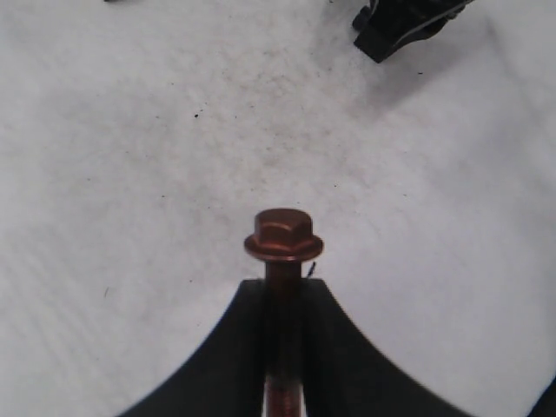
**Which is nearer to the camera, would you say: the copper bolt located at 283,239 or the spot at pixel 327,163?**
the copper bolt located at 283,239

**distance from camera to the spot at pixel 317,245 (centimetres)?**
roughly 10.7 cm

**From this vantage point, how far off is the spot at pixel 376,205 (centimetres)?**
roughly 30.7 cm

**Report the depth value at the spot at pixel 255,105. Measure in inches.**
roughly 12.1 in

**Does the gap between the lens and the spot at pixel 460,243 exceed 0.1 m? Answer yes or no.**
yes

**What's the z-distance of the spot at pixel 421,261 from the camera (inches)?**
roughly 11.9 in

